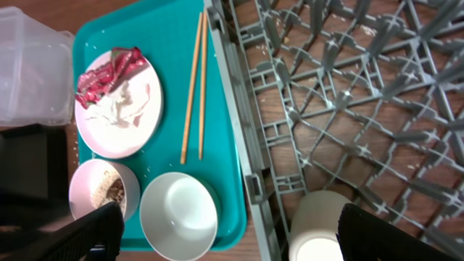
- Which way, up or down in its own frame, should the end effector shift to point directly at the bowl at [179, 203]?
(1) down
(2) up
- 1
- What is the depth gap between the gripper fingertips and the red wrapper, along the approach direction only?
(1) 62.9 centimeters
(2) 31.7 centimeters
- 2
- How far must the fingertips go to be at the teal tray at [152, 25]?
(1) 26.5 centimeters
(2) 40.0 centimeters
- 2
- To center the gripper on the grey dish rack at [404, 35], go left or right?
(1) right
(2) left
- 1
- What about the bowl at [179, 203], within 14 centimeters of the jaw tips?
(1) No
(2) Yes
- 1
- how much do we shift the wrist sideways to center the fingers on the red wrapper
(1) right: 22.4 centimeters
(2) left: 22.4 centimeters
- 2
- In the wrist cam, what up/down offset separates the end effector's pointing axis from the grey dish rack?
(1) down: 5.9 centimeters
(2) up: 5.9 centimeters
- 2
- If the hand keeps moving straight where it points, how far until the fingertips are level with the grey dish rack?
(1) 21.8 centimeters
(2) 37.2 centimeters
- 1
